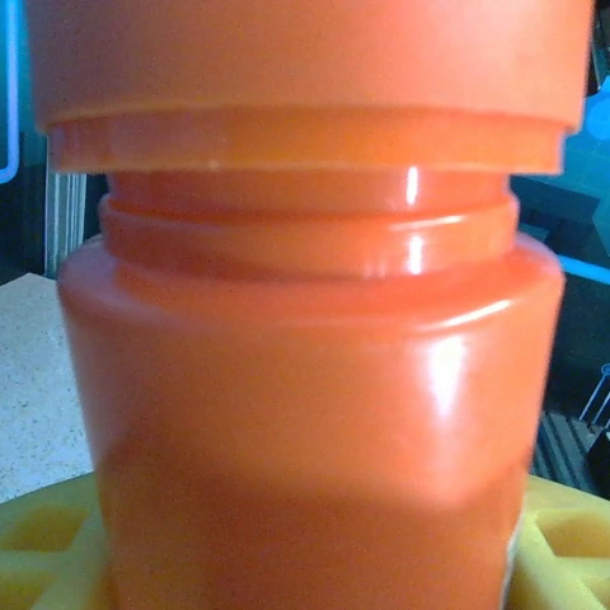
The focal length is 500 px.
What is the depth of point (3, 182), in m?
0.610
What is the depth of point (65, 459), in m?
0.428
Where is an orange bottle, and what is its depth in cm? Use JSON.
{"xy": [311, 308], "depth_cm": 4.4}
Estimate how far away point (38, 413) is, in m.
0.468
